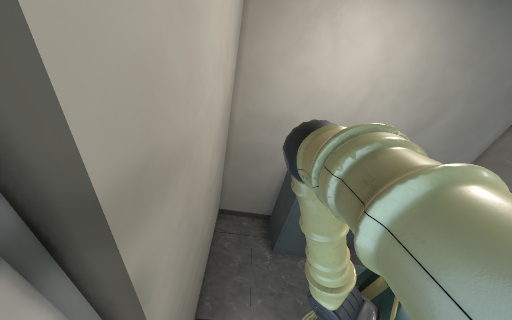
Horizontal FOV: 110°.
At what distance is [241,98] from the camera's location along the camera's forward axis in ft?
5.061

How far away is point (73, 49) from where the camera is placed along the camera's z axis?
12.9 centimetres

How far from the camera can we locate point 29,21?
4.01 inches

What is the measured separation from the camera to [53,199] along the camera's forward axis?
0.583 feet

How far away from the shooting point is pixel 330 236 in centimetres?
36.6

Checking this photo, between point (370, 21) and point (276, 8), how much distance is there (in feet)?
2.158

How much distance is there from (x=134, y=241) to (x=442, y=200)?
33.3 centimetres

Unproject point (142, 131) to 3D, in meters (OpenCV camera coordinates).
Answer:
(-0.148, -0.037, 0.236)

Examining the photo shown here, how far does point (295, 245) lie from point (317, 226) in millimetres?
1792

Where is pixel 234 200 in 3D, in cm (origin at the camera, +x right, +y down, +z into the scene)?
(-26.4, 49.7, 222.1)

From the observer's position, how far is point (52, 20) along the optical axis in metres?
0.113

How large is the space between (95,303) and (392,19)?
1.960m

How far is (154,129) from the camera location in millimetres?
268

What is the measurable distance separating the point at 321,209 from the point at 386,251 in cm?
25.7

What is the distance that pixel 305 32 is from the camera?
1.287 meters

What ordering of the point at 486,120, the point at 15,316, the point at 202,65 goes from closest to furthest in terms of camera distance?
the point at 15,316
the point at 202,65
the point at 486,120

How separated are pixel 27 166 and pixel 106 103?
0.083 m

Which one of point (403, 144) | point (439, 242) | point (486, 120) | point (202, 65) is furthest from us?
point (486, 120)

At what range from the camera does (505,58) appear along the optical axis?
1371 millimetres

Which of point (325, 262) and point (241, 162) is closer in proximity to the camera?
point (325, 262)

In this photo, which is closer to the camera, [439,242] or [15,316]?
[439,242]

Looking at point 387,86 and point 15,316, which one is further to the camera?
point 387,86

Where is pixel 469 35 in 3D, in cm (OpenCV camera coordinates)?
(152.5, -89.0, 129.3)
